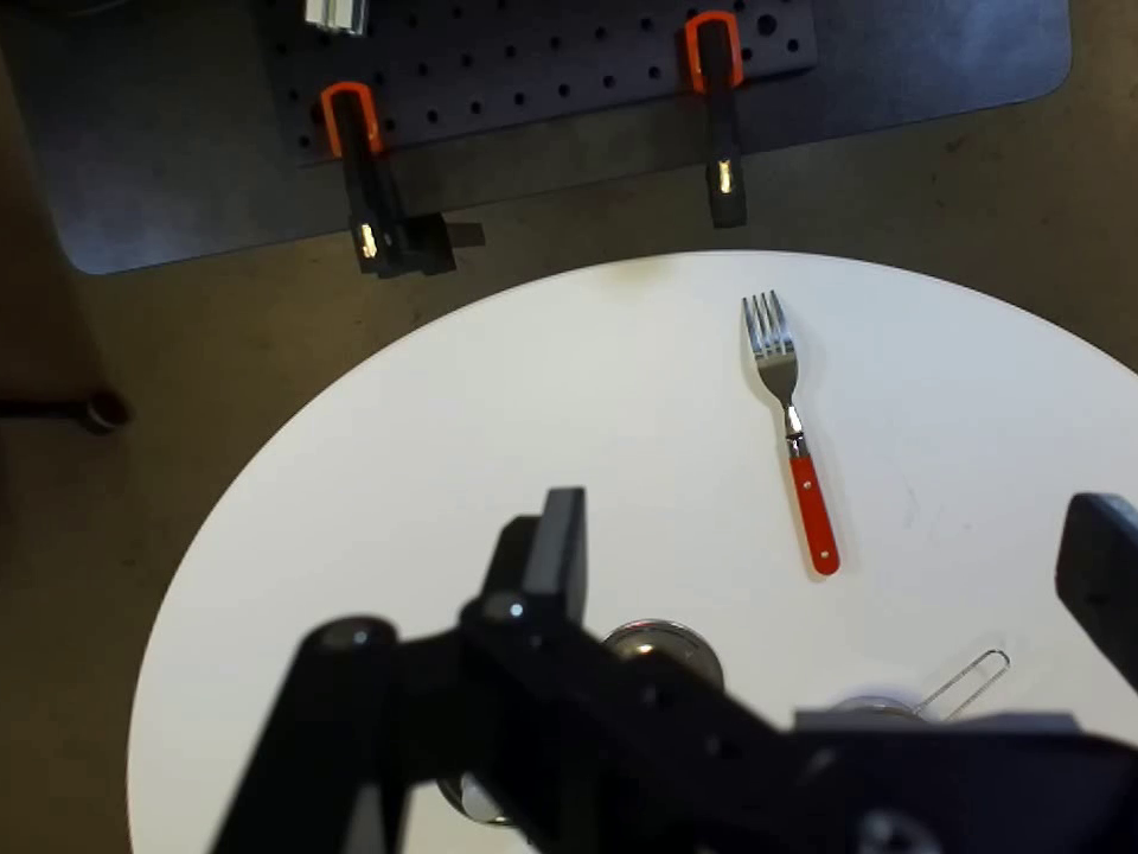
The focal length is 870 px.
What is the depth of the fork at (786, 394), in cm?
57.8
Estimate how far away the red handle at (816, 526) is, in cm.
60.4
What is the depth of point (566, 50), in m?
0.478
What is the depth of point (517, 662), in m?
0.105
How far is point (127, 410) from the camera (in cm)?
143.3
